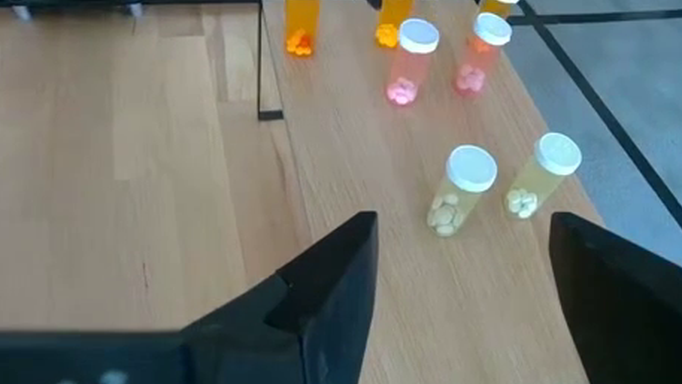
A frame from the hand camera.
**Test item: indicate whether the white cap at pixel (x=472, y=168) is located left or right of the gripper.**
Right

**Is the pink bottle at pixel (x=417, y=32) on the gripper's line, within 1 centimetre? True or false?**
False

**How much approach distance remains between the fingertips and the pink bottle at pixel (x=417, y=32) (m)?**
0.23 metres

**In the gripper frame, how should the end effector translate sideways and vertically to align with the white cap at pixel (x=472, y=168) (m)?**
0.02 metres to the right, 0.04 metres down

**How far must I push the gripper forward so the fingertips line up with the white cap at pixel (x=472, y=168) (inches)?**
6 inches

